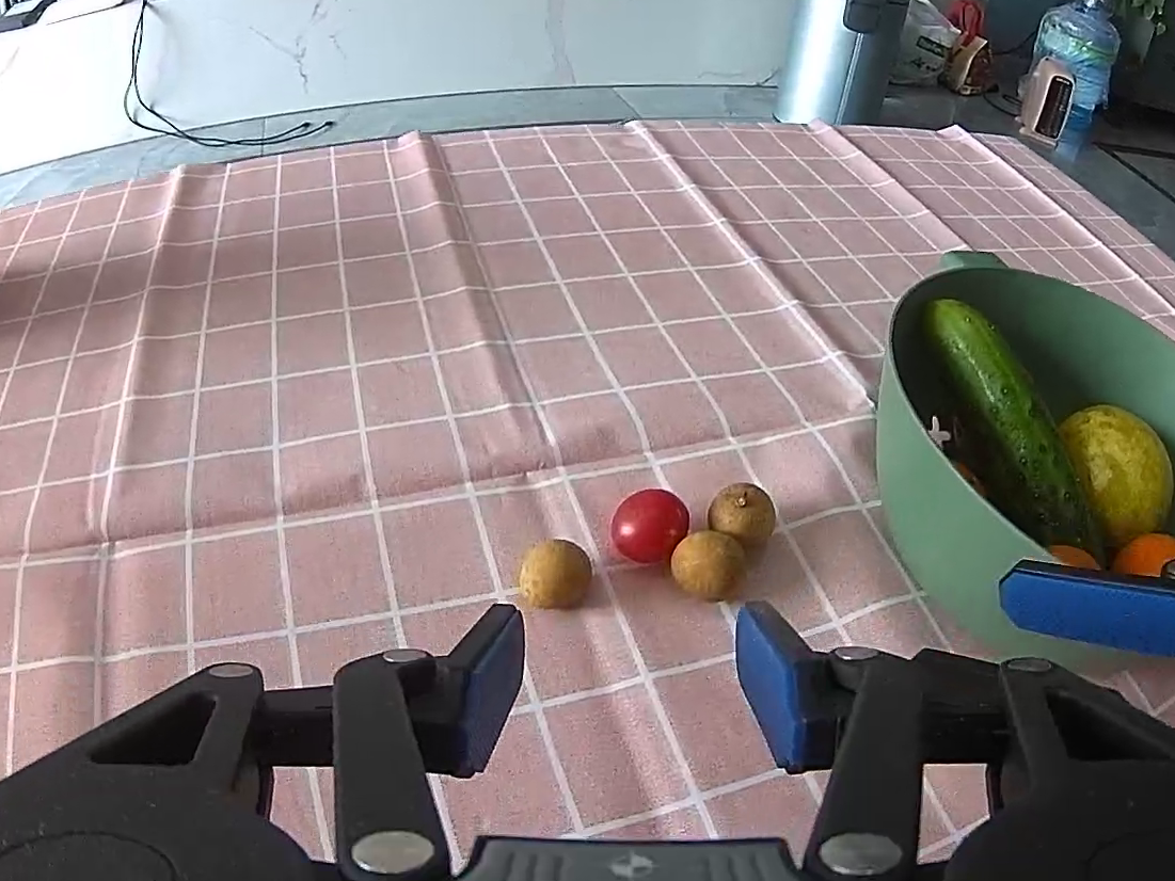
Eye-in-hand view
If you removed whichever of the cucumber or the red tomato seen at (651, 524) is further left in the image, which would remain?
The cucumber
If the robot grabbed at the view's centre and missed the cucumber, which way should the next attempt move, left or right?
Right
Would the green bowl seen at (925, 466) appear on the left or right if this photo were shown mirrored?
Left
